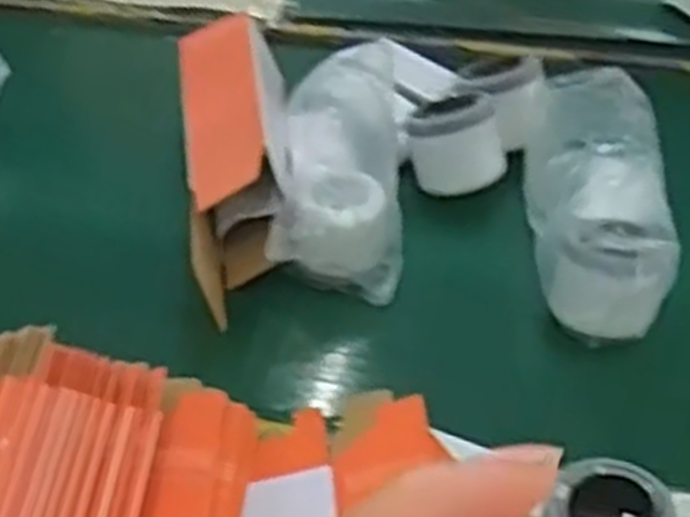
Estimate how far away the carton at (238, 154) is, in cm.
73.2
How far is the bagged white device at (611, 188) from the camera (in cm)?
70.1
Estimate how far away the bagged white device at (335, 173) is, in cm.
74.2
